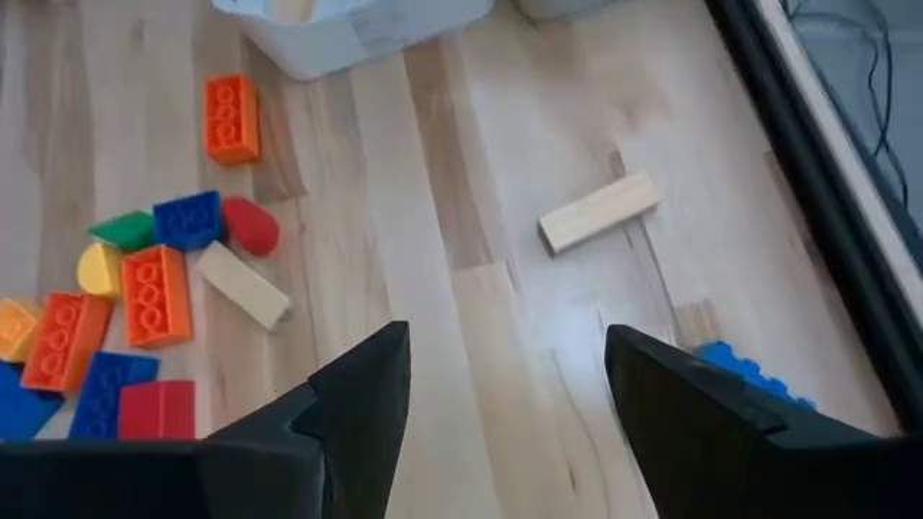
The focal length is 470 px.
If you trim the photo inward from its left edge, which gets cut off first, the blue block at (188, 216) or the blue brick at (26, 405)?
the blue brick

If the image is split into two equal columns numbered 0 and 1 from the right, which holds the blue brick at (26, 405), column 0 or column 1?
column 1

